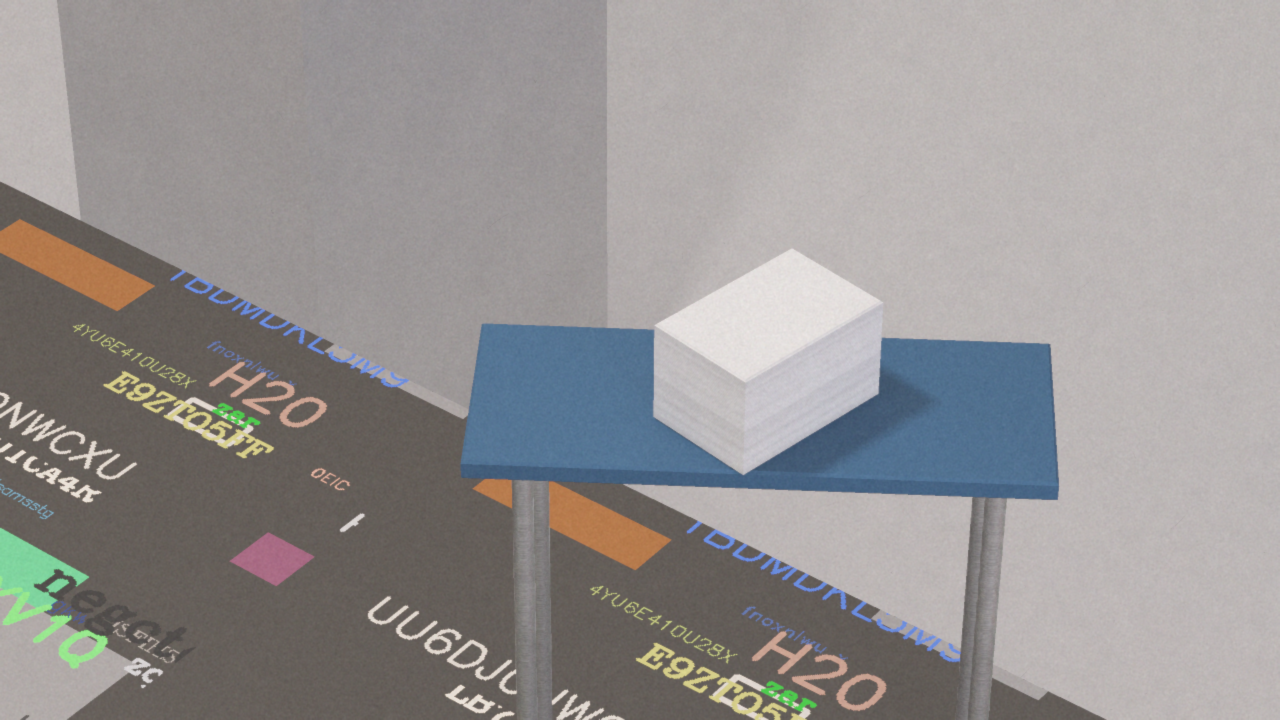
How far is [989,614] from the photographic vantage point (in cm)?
125.9

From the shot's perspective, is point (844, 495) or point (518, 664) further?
point (844, 495)

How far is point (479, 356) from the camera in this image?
127.3 cm

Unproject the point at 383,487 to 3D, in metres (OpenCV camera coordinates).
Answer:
(-0.110, 0.055, 1.547)

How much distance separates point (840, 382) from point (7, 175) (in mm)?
1786

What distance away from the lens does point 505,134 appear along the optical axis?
2375 mm

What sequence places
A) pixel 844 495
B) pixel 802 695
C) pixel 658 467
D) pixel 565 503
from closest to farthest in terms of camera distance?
pixel 658 467 → pixel 802 695 → pixel 565 503 → pixel 844 495

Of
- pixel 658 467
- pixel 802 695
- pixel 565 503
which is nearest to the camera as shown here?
pixel 658 467

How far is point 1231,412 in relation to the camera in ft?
8.766

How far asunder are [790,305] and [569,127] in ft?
3.999

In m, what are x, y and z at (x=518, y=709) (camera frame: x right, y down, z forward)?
(-0.044, 0.126, 1.300)

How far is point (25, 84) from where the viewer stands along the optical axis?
302.5 centimetres

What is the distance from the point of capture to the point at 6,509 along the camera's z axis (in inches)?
60.40

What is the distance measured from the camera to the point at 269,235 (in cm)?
227.0

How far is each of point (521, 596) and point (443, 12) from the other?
3.433ft

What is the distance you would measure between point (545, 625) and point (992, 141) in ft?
5.443

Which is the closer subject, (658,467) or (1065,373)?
(658,467)

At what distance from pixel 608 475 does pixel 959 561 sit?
4.374 ft

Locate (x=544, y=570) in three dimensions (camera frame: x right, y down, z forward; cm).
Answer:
(-3.6, 7.9, 134.3)

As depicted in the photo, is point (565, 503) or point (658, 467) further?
point (565, 503)

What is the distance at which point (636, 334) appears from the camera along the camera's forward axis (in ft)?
4.211

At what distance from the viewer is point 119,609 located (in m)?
1.483

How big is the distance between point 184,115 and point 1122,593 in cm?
73.9
